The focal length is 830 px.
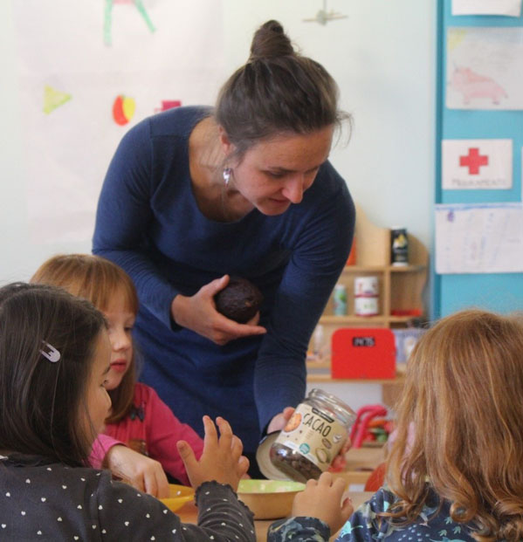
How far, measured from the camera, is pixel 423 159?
329 centimetres

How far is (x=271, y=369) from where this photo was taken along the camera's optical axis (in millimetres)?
1480

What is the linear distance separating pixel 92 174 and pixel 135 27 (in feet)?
1.93

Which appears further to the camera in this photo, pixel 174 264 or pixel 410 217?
pixel 410 217

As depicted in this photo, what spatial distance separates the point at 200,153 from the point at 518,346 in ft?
2.31

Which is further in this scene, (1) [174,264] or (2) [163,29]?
(2) [163,29]

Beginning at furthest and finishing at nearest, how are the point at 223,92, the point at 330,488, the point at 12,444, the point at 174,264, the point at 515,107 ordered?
the point at 515,107
the point at 174,264
the point at 223,92
the point at 330,488
the point at 12,444

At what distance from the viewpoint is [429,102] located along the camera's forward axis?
327 centimetres

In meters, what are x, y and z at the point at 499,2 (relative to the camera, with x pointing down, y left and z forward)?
(-0.90, -0.80, 2.78)

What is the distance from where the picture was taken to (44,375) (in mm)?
792

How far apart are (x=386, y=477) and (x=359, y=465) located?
6.21ft

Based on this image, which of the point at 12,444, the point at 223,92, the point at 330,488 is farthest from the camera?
the point at 223,92

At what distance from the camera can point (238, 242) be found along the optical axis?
58.6 inches

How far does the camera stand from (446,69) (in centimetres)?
280

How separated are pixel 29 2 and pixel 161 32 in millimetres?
538

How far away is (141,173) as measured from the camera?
1419mm

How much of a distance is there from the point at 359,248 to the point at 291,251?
5.95 ft

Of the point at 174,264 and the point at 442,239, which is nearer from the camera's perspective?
the point at 174,264

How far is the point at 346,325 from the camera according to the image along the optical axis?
330 centimetres

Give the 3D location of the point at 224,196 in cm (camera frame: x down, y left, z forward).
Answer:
(-13, 6, 145)

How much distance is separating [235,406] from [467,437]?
2.44ft

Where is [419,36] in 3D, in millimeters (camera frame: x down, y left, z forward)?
(-917, -617, 3250)

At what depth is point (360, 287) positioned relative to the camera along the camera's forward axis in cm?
324
